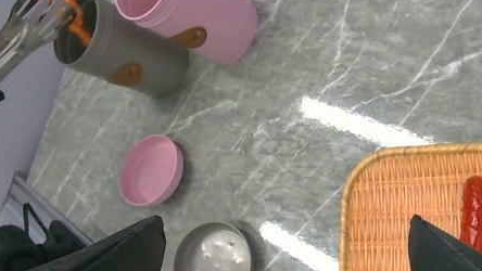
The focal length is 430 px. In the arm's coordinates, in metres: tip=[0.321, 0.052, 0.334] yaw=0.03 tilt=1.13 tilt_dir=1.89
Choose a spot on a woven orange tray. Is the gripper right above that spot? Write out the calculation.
Woven orange tray: at (397, 184)
Spot straight below the gripper: (466, 241)
Offset right in the image: about -0.063 m
Offset up in the image: about 0.060 m
Image right, in the arm's axes = (cos(yaw), sin(yaw)) = (cos(0.03), sin(0.03)) = (1.000, 0.030)
Image up, in the arm's axes = (-sin(yaw), cos(yaw)) = (-0.030, 1.000)
Move = offset right * image right + offset up * image up = -0.063 * (1.000, 0.030) + 0.060 * (-0.030, 1.000) = (-0.065, 0.058) m
Goal = tip + move = (0.321, 0.052) + (-0.065, 0.058) = (0.256, 0.110) m
Length of the move = sqrt((-0.065)^2 + 0.058^2) = 0.087 m
Lined up (within 0.02 m)? 0.087 >= 0.02, so no
